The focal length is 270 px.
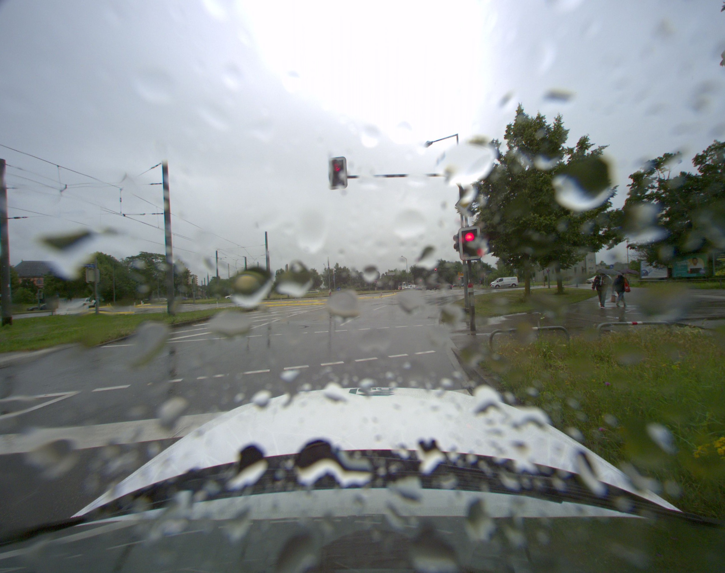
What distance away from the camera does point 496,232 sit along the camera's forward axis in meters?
17.2

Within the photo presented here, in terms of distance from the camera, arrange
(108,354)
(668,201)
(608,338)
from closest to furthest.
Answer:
(608,338), (108,354), (668,201)

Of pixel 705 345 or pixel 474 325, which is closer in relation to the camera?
pixel 705 345

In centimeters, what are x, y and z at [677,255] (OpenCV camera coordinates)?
(3718, -349, 3253)

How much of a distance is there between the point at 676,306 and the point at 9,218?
31820 mm

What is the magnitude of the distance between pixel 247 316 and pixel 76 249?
65.8m

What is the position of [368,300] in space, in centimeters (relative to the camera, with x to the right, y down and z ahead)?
(8, 141, 2562)

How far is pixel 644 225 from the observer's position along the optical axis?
34.9 metres

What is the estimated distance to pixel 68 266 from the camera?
51122 mm

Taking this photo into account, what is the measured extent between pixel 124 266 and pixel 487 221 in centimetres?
10052

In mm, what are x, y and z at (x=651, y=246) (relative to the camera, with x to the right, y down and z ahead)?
(37389, -5046, 35785)

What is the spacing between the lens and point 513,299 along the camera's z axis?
20184 mm

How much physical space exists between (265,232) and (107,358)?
2899cm

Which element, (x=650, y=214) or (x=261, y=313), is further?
(x=650, y=214)

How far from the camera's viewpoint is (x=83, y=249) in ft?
178

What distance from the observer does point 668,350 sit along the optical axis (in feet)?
13.0

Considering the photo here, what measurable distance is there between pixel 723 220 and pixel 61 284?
3926 inches

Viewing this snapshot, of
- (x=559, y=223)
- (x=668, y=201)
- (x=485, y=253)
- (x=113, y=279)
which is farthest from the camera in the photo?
(x=113, y=279)

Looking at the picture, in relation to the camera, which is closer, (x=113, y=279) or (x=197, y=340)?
(x=197, y=340)

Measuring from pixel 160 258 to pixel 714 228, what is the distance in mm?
106221

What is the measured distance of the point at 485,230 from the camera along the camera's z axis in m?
15.7

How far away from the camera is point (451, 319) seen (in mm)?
10963

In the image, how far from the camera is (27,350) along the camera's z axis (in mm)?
7406
